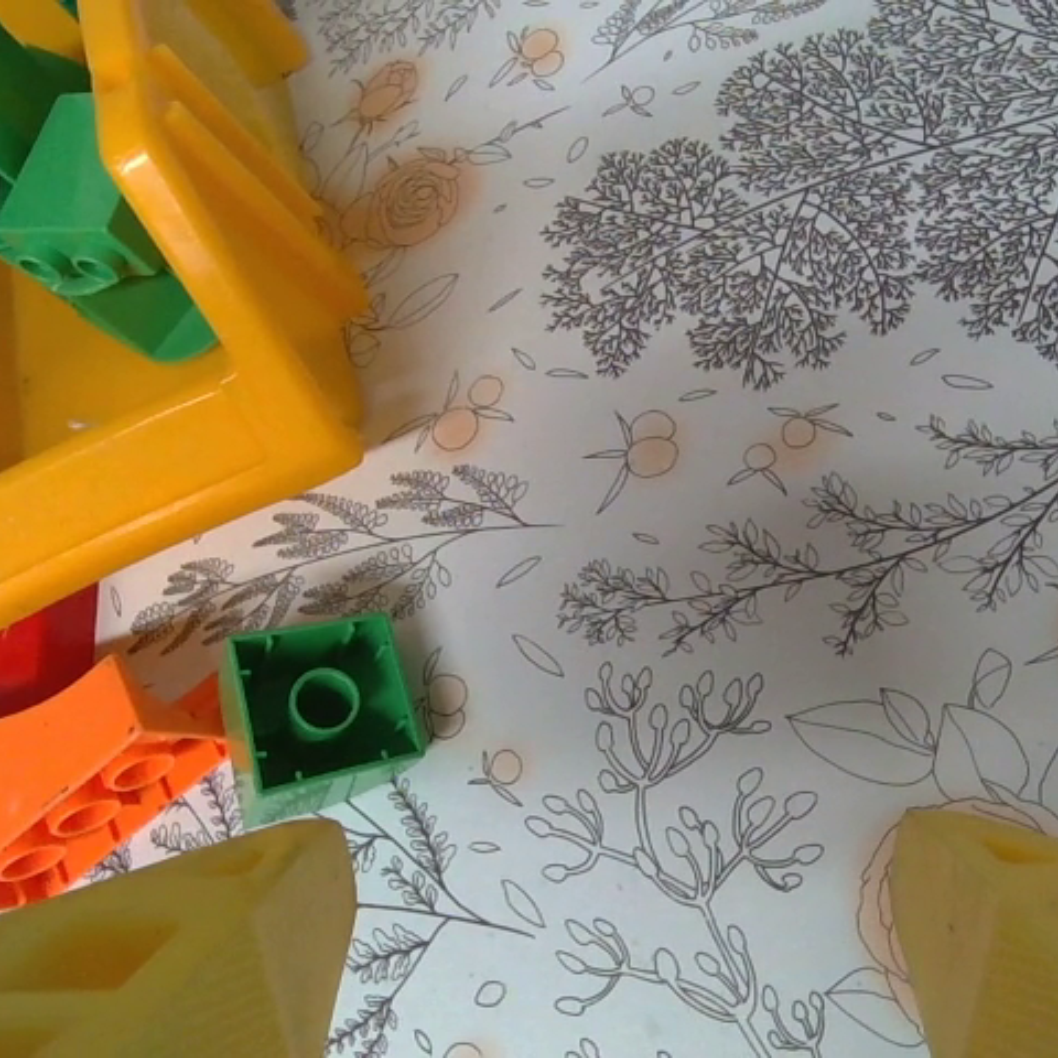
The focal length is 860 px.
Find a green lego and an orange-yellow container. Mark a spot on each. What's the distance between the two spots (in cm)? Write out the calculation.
Green lego: at (325, 721), depth ≈ 16.9 cm
Orange-yellow container: at (65, 457), depth ≈ 17.1 cm
Gap across the image ≈ 7.5 cm
Depth gap = 17.1 - 16.9 = 0.2 cm
Distance = sqrt(gap across the image^2 + depth gap^2) = sqrt(7.5^2 + 0.2^2) = 7.5 cm
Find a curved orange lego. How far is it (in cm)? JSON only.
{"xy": [16, 803], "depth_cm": 16.6}
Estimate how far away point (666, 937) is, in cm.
15.5
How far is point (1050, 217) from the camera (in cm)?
17.0
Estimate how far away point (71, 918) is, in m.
0.070
